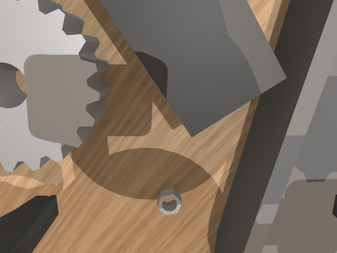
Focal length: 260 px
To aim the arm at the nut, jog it 1 cm left and 1 cm down.
